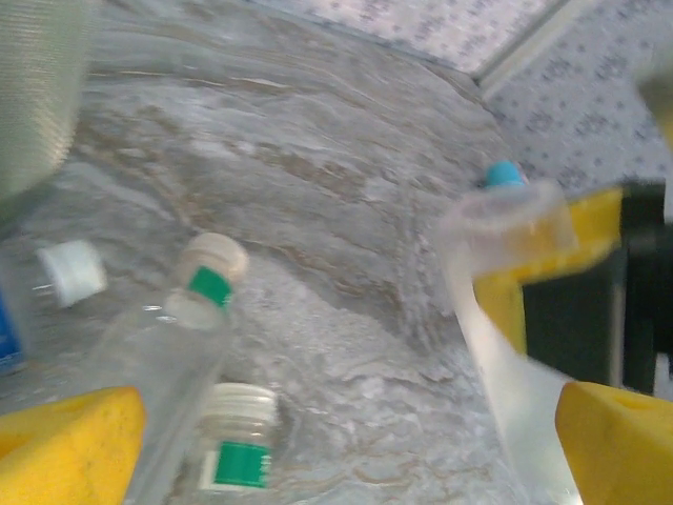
Could you estimate how far pixel (489, 77) is from the camera? Roughly is fine. Reply in plain English. The depth of pixel (489, 77) is 76 centimetres.
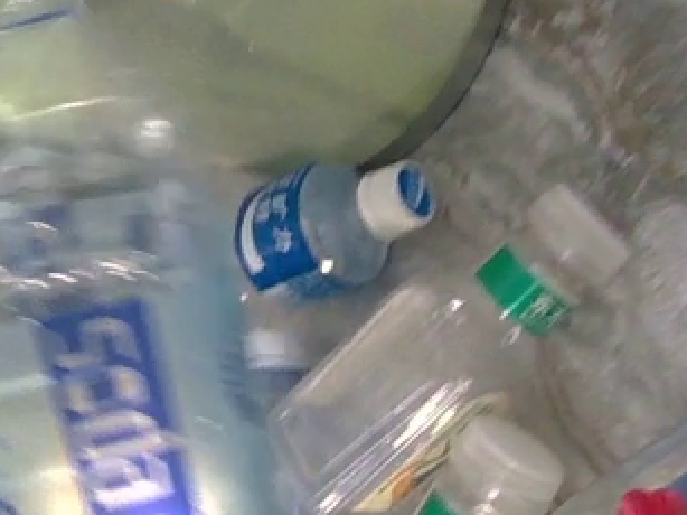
Could you estimate how far pixel (444, 462) is from the camera? Roughly is fine. Reply in plain English. The depth of pixel (444, 462) is 35 centimetres.
